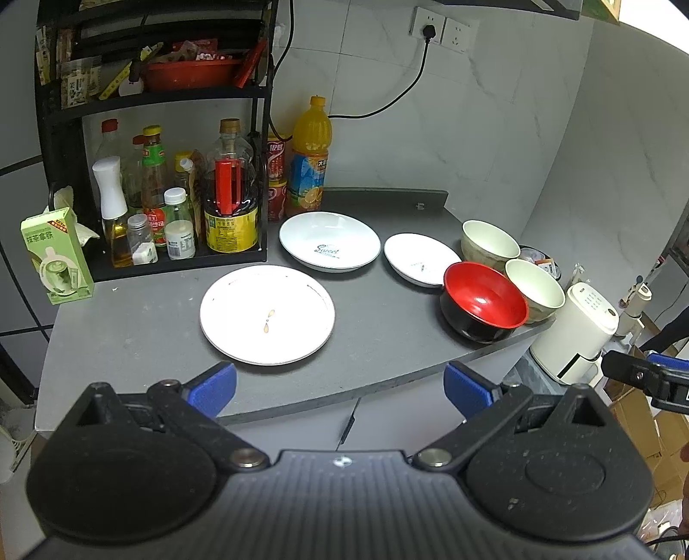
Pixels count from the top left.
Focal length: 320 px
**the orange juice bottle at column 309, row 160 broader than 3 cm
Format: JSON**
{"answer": true}

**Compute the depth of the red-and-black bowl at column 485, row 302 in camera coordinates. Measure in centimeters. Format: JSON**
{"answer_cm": 57.3}

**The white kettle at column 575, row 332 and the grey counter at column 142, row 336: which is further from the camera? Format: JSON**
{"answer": "white kettle"}

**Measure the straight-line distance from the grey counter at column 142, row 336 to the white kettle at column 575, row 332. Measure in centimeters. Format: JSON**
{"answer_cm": 99.4}

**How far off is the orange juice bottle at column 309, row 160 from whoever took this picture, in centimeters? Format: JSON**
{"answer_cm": 62.5}

